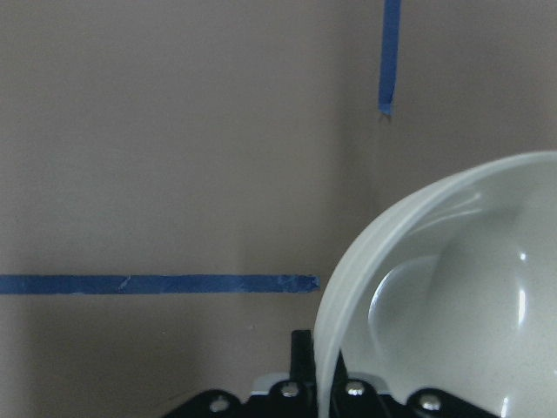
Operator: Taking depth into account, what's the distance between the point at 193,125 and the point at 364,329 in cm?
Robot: ~13.3 centimetres.
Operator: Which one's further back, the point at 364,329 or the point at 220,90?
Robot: The point at 220,90.
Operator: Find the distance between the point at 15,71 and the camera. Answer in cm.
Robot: ~19.8 centimetres.
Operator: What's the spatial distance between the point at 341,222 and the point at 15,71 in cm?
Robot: ~18.5 centimetres.
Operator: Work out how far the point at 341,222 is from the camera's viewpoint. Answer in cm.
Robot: ~23.0 centimetres.
